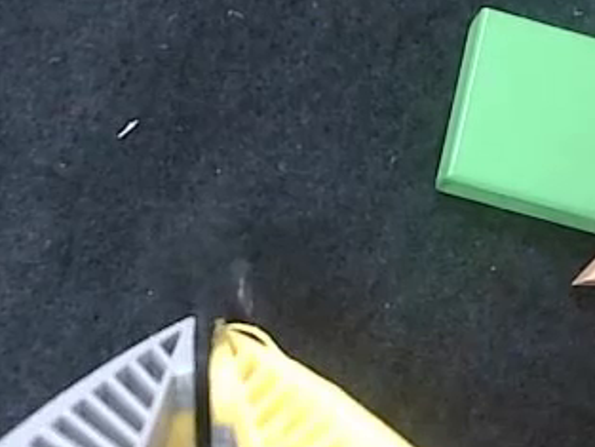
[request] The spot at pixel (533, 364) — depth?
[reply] Roughly 6.2 in.
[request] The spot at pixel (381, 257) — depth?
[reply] Roughly 6.2 in.
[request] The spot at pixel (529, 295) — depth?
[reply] Roughly 6.3 in.
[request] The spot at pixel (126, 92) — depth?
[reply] Roughly 6.3 in.
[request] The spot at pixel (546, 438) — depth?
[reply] Roughly 6.1 in.
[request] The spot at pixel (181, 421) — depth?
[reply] Roughly 4.7 in.
